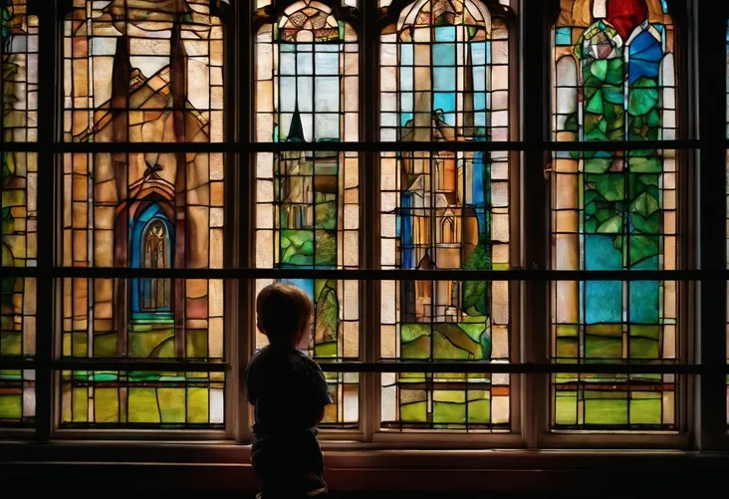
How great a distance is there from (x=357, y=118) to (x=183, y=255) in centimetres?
87

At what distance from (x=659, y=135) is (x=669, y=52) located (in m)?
0.34

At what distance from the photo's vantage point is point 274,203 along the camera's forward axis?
271cm

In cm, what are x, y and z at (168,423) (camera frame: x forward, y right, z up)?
(273, -78, -69)

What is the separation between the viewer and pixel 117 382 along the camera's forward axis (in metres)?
2.72

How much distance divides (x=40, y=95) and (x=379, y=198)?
140 cm

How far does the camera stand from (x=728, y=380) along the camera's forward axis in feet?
8.84

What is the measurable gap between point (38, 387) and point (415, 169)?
1.70 meters

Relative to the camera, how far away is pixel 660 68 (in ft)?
8.84

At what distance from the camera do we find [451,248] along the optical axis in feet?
8.79

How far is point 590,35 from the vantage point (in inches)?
106

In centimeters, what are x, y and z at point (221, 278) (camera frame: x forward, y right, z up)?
(266, -55, -11)

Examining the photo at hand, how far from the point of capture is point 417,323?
269 cm

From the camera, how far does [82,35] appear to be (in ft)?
9.04

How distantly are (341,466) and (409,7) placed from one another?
1805mm

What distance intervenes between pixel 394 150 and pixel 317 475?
1229 millimetres

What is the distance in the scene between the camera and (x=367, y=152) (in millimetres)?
2676

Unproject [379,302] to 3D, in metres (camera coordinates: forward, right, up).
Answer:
(2.68, 0.06, -0.21)
